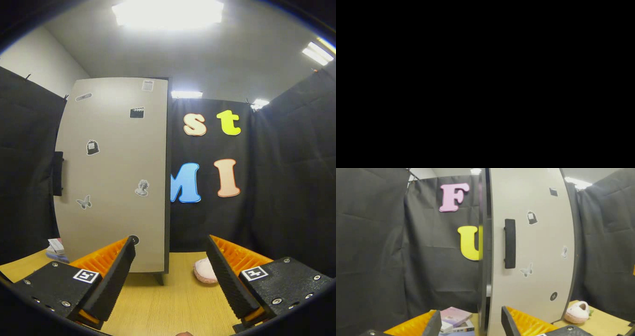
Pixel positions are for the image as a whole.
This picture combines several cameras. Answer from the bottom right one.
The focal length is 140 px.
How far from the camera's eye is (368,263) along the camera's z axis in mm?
668

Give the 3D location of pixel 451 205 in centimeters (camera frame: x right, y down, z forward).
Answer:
(-32.4, -50.9, 121.5)

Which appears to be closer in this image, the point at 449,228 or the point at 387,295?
the point at 387,295

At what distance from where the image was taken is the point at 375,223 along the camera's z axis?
2.421 feet

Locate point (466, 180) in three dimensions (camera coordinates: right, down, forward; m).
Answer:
(-0.185, -0.855, 1.255)

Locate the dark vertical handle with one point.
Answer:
(509, 243)

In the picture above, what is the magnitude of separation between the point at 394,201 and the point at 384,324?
4.004 feet

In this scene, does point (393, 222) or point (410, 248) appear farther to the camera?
point (410, 248)

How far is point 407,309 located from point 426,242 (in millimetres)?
758

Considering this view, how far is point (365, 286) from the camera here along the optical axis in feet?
1.994

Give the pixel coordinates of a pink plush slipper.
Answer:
(577, 312)

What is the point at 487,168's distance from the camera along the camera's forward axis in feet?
1.576

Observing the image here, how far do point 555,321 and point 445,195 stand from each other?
145.4 centimetres

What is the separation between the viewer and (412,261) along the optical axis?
3.542ft

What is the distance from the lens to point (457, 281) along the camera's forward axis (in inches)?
43.28

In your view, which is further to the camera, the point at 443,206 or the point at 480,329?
the point at 443,206

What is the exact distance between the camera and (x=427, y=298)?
107.0 cm

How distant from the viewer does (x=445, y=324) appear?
1.973 ft

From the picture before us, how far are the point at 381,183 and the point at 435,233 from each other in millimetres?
718

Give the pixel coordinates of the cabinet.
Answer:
(527, 245)
